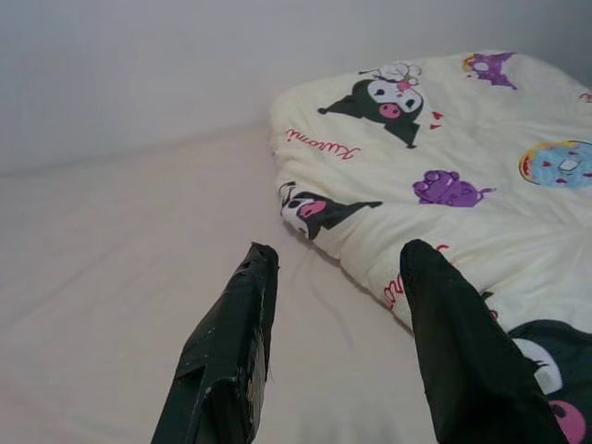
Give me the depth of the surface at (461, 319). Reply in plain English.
Depth: 2.8 inches.
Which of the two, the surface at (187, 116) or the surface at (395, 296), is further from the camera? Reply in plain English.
I think the surface at (187, 116).
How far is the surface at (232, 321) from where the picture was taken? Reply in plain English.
Estimated at 2.8 inches.
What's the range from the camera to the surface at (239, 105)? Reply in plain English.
I'd estimate 36.5 inches.
